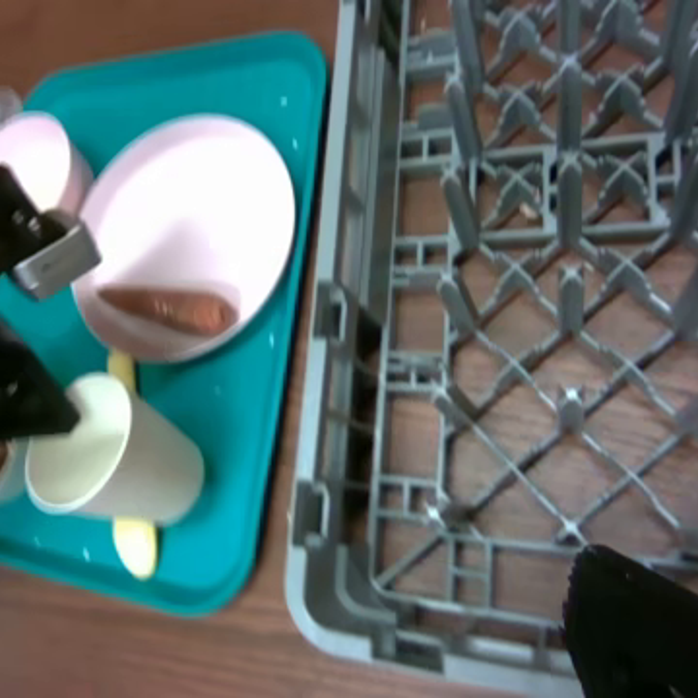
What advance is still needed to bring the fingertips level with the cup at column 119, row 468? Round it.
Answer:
about 0.20 metres
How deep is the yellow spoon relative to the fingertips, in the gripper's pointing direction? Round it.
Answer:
about 0.25 metres
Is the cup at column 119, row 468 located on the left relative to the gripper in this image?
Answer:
yes
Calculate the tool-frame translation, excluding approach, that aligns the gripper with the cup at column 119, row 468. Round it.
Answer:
left 0.08 metres, down 0.12 metres
